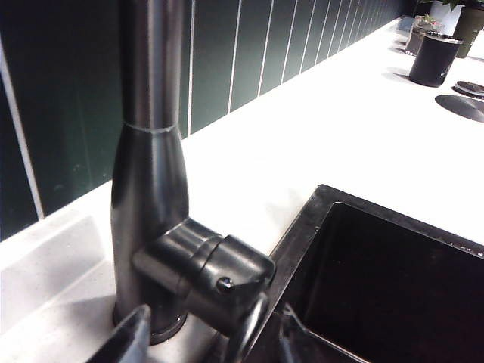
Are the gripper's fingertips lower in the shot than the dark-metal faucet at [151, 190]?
Yes.
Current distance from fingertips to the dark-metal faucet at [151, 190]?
82 millimetres.
